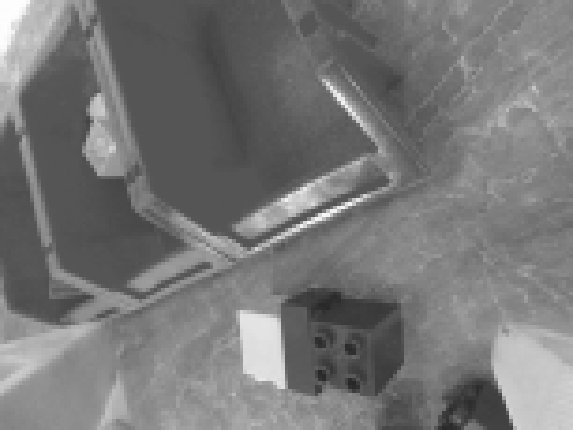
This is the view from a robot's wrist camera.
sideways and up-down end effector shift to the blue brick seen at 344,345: right: 17 mm, down: 58 mm
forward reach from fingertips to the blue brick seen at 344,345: 51 mm
